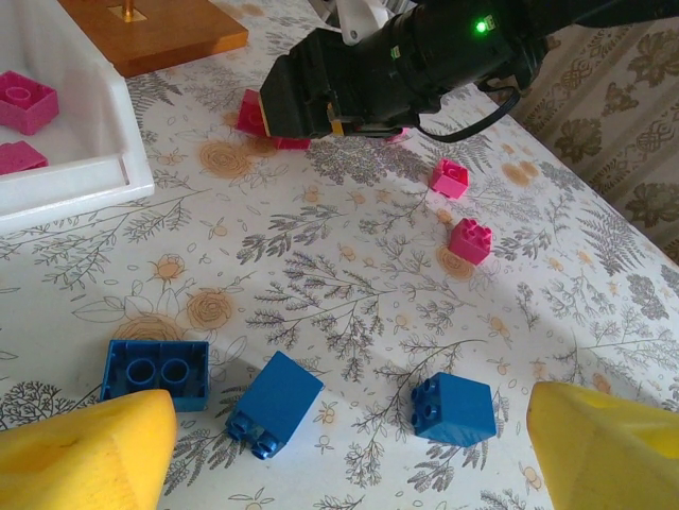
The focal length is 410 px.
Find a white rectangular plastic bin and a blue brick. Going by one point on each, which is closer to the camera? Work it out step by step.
White rectangular plastic bin: at (92, 148), depth ≈ 28.3 cm
Blue brick: at (173, 367), depth ≈ 21.3 cm
Comparison: 21.3 < 28.3
Closer: blue brick
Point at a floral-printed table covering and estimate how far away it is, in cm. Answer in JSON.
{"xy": [262, 250], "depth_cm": 30.3}
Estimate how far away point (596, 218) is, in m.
0.538
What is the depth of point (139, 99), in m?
0.349
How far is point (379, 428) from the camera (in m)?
0.254
